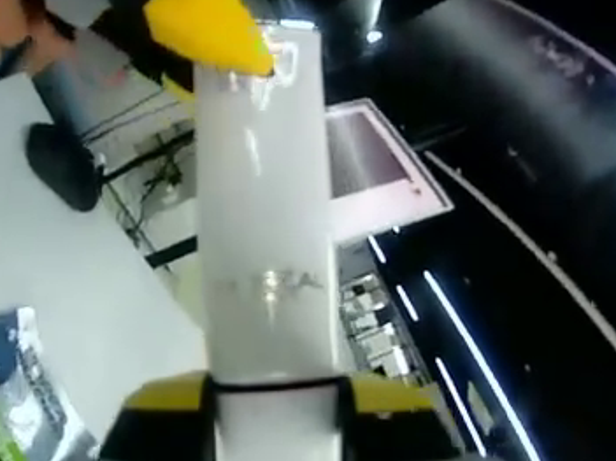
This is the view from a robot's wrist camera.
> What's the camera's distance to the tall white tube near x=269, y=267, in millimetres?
107mm.
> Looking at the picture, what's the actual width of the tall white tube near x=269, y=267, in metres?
It's about 0.040m across.
